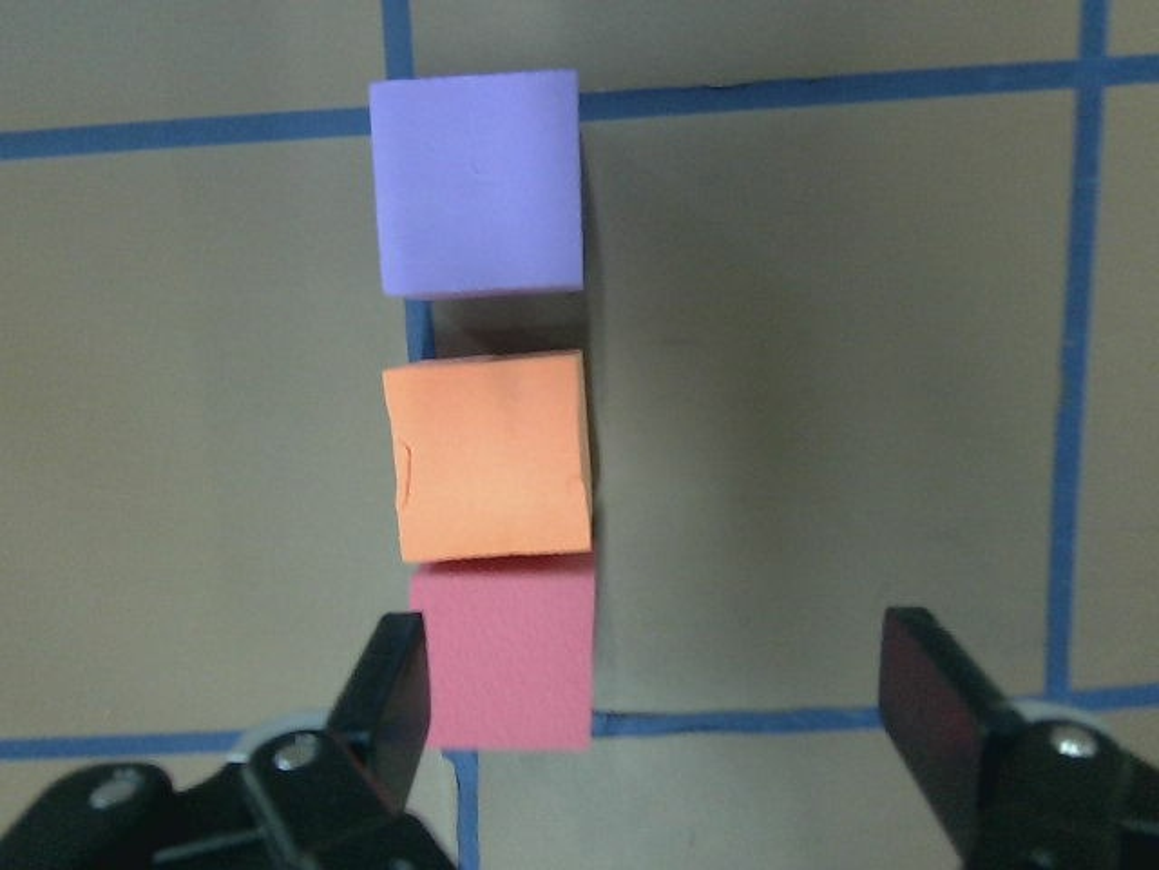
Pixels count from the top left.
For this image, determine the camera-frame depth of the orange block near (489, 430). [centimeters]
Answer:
26.1 cm.
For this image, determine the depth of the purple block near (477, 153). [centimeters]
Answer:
24.4 cm.
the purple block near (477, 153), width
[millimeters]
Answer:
59 mm.
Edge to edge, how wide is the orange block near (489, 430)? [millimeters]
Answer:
59 mm.
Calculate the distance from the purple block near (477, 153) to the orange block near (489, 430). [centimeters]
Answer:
8.2 cm.
